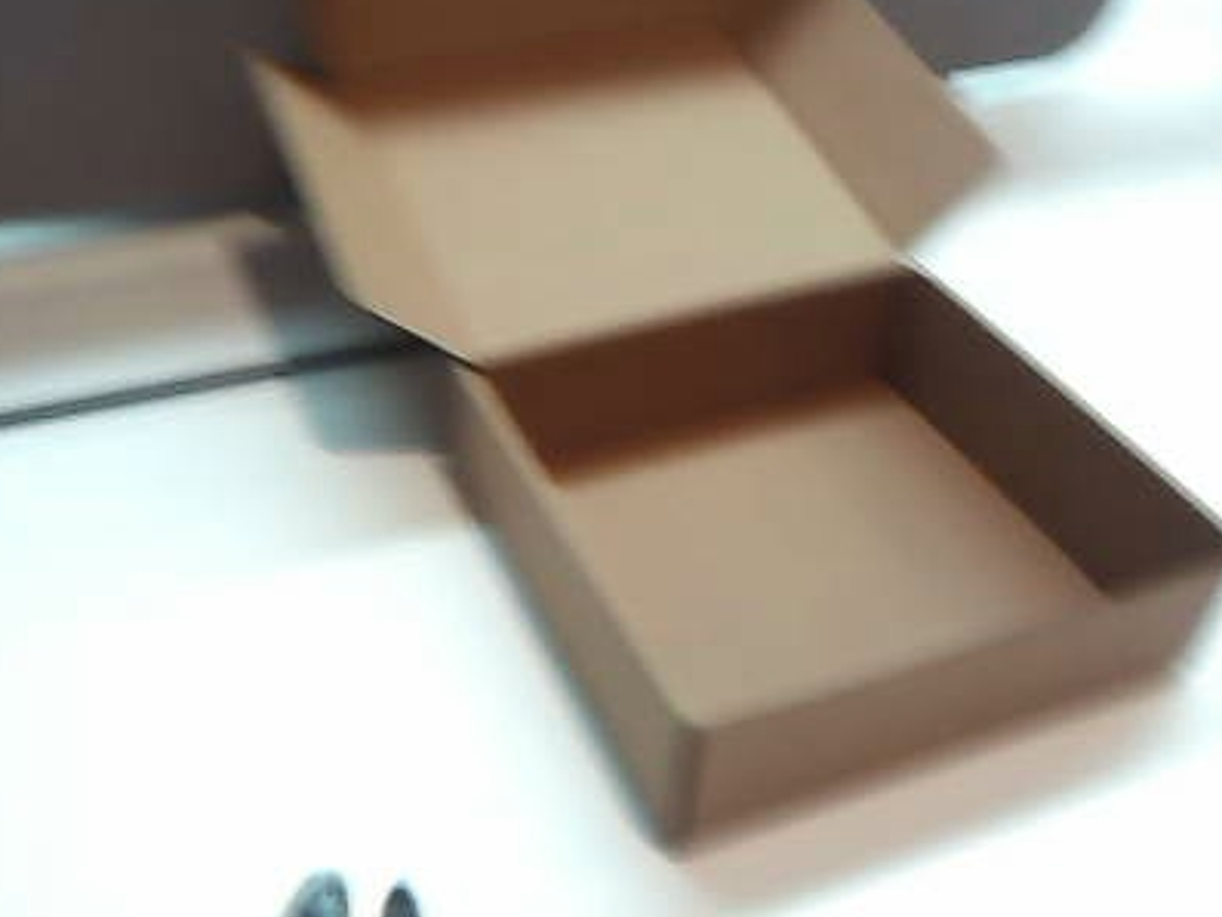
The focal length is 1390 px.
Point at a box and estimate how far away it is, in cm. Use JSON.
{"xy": [626, 152], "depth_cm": 63.7}
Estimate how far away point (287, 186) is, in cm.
73.3
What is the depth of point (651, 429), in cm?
59.2
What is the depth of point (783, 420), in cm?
60.3
